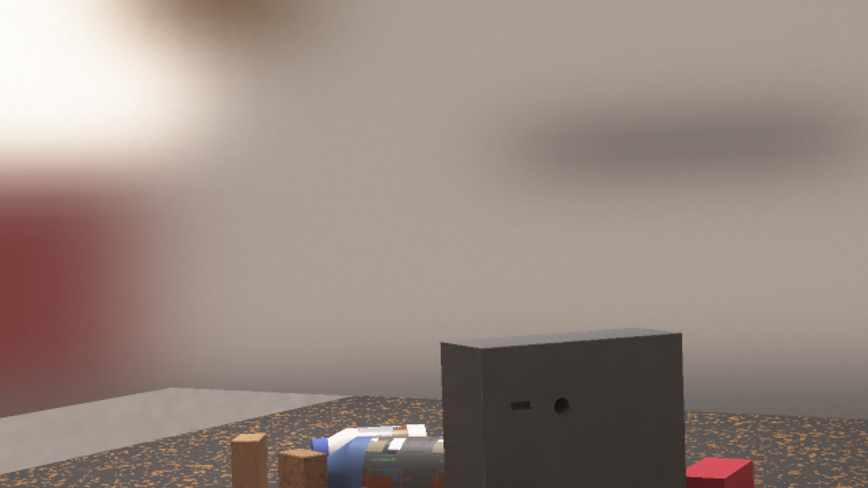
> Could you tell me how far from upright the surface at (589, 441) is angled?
0°
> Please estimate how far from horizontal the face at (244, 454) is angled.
90°
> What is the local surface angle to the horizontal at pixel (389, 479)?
76°
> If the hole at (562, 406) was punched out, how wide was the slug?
1.1 centimeters
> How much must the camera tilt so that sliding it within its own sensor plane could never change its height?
89°
